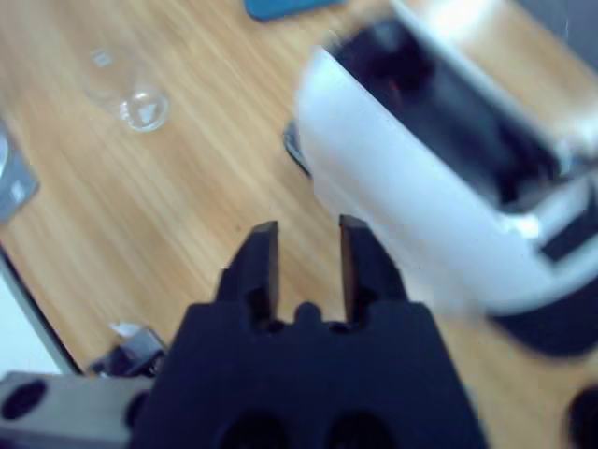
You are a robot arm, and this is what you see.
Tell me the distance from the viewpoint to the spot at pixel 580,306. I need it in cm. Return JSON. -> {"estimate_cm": 17.8}
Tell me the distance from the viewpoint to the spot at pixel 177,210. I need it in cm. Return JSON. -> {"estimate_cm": 37.8}
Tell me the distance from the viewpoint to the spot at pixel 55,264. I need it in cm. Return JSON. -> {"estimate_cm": 37.7}
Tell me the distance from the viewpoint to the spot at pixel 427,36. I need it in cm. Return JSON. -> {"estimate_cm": 16.4}
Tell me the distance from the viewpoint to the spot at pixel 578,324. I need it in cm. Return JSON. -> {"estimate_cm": 17.6}
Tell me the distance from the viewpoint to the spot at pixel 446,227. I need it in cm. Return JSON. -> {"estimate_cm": 16.0}
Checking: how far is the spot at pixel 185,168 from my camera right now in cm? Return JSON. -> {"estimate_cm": 38.6}
